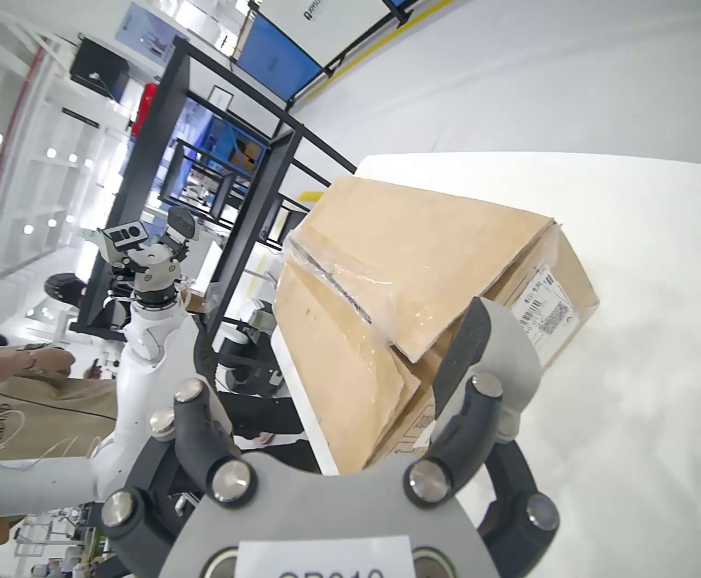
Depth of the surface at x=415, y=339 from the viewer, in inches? 7.3 in
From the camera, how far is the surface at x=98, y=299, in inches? 29.2 in
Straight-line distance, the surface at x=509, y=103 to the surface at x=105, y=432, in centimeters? 197.3 cm
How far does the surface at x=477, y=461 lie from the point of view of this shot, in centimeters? 6.1 cm
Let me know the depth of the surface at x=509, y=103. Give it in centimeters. 110.9 cm
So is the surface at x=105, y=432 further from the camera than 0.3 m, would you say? yes
